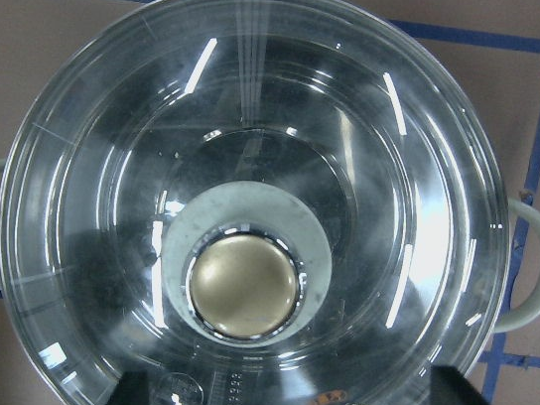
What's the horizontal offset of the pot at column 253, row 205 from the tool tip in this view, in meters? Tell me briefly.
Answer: About 0.012 metres to the left.
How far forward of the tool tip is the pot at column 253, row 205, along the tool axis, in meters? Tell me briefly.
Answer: Something like 0.026 metres.
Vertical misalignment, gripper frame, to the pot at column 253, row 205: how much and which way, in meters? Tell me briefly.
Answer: Estimate: 0.059 metres up.
